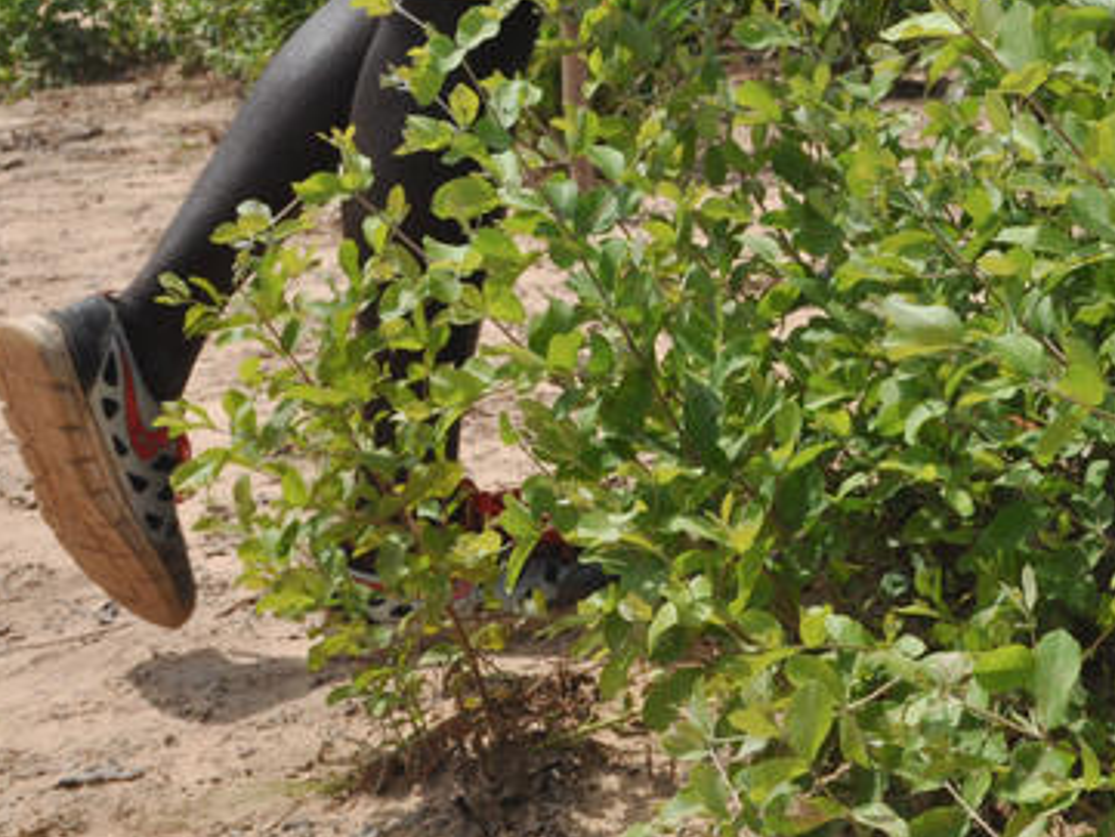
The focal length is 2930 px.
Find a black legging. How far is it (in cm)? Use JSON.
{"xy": [304, 146], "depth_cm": 239.5}
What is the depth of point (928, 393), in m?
1.900
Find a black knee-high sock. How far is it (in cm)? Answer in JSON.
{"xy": [396, 112], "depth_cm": 232.6}
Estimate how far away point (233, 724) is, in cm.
229.6
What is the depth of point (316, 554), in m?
2.066
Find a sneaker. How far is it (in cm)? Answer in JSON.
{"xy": [97, 452], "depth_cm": 233.8}
